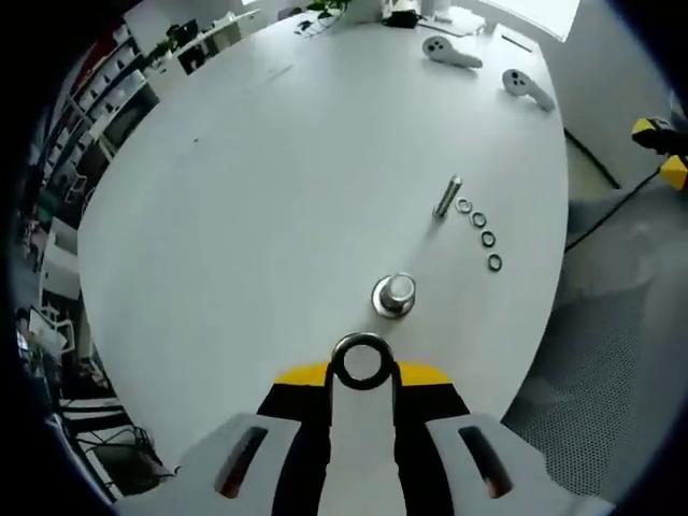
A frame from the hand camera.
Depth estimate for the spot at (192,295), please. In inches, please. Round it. 8 inches
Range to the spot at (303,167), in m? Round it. 0.25 metres
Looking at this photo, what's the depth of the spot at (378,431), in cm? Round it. 17 centimetres
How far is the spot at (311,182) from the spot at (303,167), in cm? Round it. 3 centimetres
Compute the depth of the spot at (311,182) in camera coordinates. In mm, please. 243 millimetres
